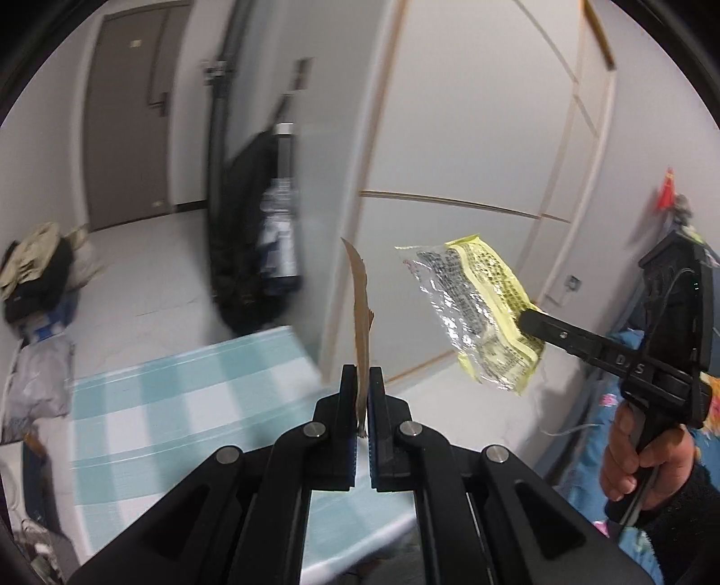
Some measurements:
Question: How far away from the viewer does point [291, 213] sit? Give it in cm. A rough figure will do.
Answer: 49

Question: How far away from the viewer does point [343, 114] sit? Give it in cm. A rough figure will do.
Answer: 32

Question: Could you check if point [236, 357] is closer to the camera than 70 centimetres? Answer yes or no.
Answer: Yes.

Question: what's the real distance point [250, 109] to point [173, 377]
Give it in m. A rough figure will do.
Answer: 0.84

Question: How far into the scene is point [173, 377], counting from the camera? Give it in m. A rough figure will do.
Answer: 0.35

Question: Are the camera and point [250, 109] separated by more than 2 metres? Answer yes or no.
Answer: No.

